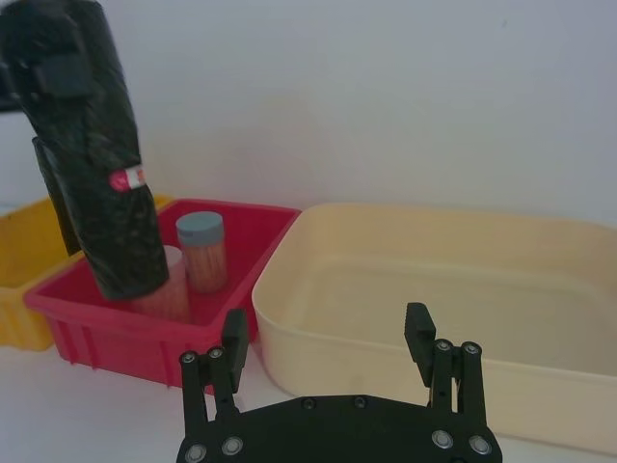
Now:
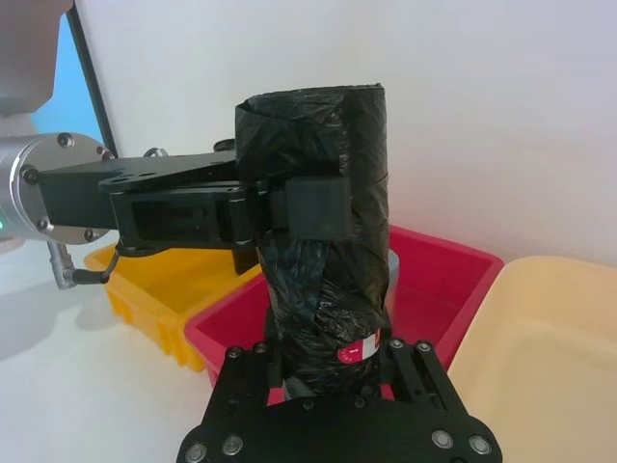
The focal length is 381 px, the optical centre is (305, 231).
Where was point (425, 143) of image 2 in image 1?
[235, 131]
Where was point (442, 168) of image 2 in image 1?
[251, 150]
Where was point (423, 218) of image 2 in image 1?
[243, 194]
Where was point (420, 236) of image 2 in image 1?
[240, 205]
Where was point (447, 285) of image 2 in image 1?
[265, 239]
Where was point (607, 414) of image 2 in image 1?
[371, 298]
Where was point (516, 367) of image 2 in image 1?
[317, 285]
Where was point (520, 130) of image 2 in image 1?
[298, 116]
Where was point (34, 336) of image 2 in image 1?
out of view
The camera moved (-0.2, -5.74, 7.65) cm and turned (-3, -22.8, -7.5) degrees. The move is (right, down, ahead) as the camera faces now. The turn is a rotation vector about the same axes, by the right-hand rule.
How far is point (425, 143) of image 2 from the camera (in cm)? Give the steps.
Match in image 1: (235, 131)
Lens distortion: small
With the camera's turn undone = (235, 131) rotated by (3, 22.8, 7.5) degrees = (404, 109)
Shift in y = 109 - 143 = -34 px
Pixels from centre = 109 - 231 = -122 px
Depth = (focal length * move down - pixels from centre * move ahead) / shift = (381 * (-5.74) - (-122) * 7.65) / (-34) = (-2186.94 - (-933.3)) / (-34) = -1253.64 / (-34) = 36.9 cm
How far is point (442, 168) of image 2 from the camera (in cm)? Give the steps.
Match in image 1: (251, 150)
Lens distortion: small
With the camera's turn undone = (251, 150) rotated by (3, 22.8, 7.5) degrees = (418, 130)
Shift in y = 130 - 168 = -38 px
Pixels from centre = 130 - 231 = -101 px
Depth = (focal length * move down - pixels from centre * move ahead) / shift = (381 * (-5.74) - (-101) * 7.65) / (-38) = (-2186.94 - (-772.65)) / (-38) = -1414.29 / (-38) = 37.2 cm
